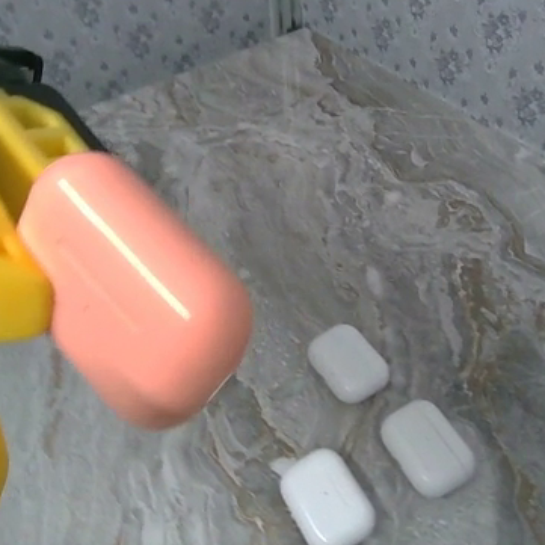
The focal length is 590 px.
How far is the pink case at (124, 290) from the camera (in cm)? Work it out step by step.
True size ≈ 5.7 cm
Opposite edges: (31, 194), (217, 387)
Apparent size = √((217 - 31)² + (387 - 194)²) = 268 px
Depth = focal length × true size / apparent size = 590 × 5.7 / 268 = 12.5 cm
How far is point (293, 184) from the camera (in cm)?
61.2
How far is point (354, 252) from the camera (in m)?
0.535
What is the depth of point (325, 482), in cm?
36.3
